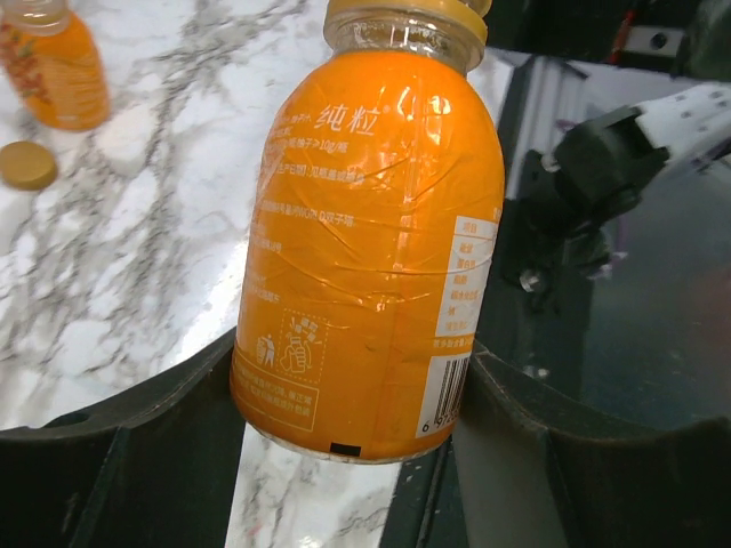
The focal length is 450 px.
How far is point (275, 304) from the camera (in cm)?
9.6
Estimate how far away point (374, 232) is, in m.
0.089
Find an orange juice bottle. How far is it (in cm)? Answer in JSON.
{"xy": [379, 206], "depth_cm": 8.8}
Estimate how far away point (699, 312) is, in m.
0.551
